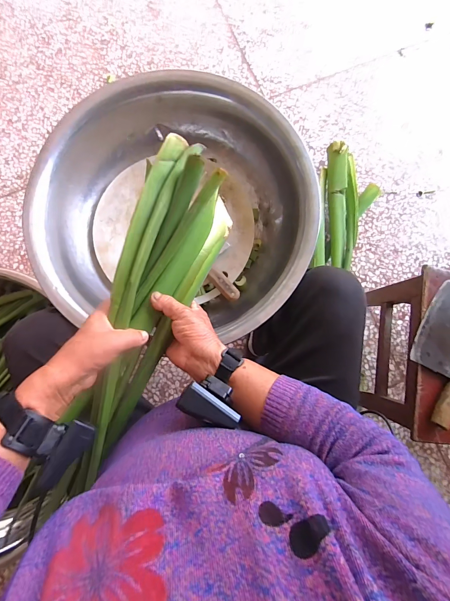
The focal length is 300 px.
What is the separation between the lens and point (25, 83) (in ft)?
3.199

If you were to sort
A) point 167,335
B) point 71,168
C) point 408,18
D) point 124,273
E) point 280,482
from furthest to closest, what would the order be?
point 408,18
point 71,168
point 167,335
point 124,273
point 280,482

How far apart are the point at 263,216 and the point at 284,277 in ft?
0.644

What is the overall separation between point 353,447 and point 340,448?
12 mm

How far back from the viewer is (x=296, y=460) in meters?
0.260

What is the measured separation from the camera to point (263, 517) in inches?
8.60

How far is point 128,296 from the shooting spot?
0.381 m

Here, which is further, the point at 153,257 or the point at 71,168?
the point at 71,168

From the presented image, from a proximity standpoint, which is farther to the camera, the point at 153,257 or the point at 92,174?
the point at 92,174

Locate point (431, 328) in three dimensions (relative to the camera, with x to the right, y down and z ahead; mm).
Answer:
(392, 51, 577)

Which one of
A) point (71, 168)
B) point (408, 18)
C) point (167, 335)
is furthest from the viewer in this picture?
point (408, 18)

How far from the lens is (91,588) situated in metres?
0.203

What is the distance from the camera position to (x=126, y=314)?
38.3 centimetres

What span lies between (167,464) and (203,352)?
0.129 metres

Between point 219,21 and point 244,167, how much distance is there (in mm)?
729

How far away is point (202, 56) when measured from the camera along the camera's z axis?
0.986m

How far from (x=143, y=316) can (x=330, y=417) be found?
0.258 metres

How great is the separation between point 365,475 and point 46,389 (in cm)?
31.9

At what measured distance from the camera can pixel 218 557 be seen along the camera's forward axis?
0.676ft

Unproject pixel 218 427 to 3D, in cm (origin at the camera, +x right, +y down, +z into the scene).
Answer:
(-0.8, 14.0, 34.3)

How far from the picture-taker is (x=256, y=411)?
35.1 cm

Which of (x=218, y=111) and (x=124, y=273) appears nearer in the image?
(x=124, y=273)

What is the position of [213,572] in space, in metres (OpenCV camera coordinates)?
(-0.007, 0.173, 0.201)
